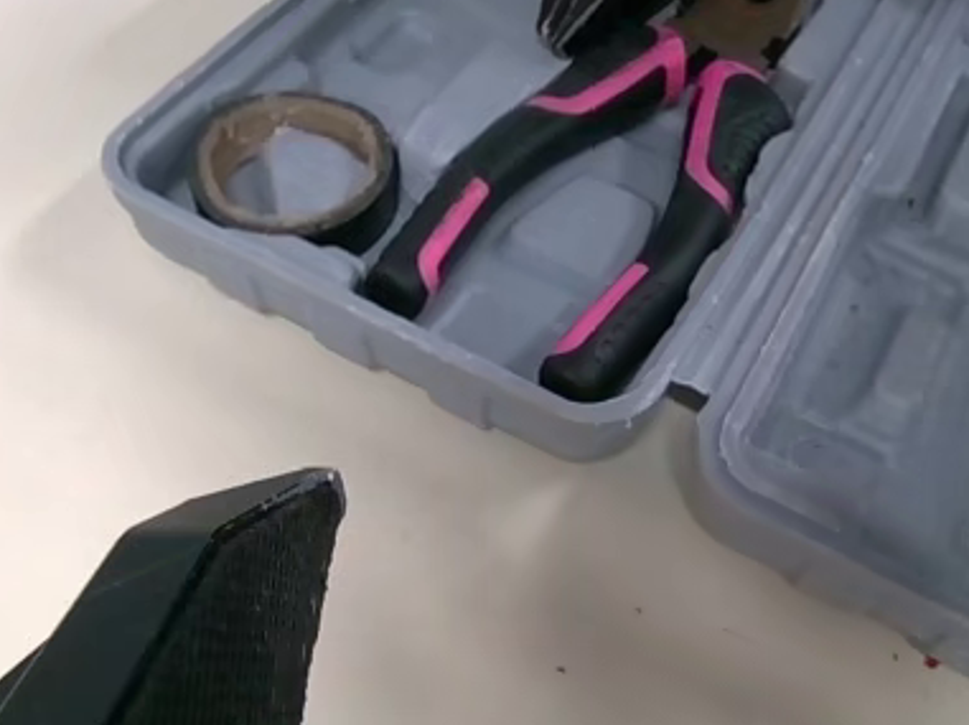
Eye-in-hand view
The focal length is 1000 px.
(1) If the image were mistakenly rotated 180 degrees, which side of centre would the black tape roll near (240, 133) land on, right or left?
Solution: right
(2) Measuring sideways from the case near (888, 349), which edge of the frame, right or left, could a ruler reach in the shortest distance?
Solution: right
